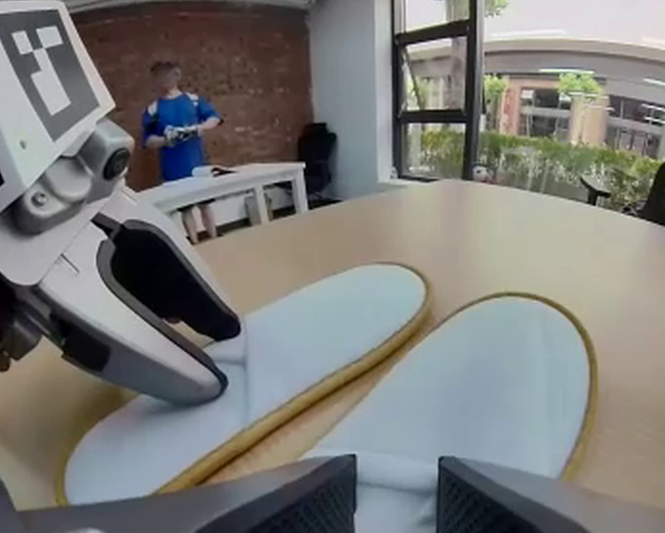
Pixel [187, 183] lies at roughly 1.36 m from the camera.
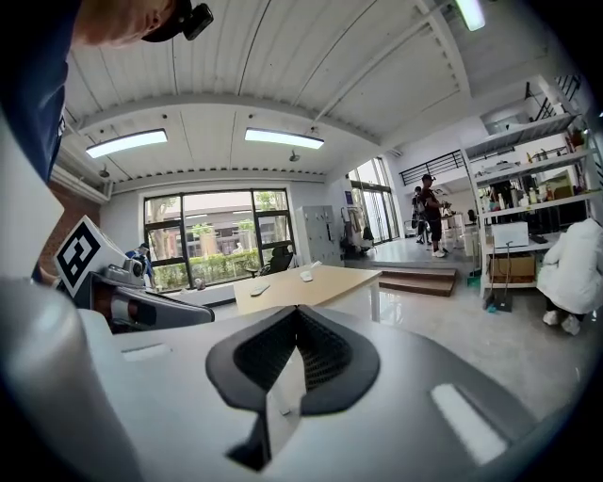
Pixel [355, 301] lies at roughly 1.94 m from the camera.
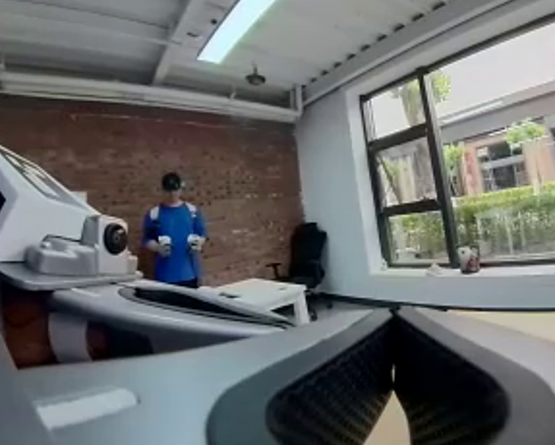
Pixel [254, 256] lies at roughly 3.65 m from the camera.
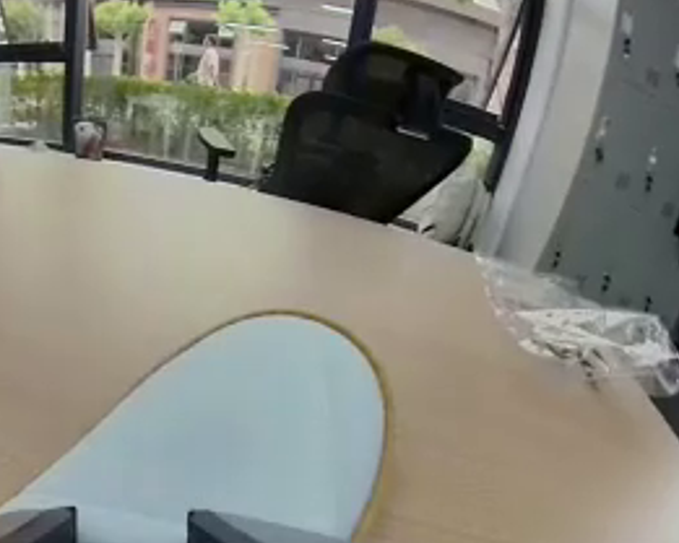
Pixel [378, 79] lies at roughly 0.88 m from the camera.
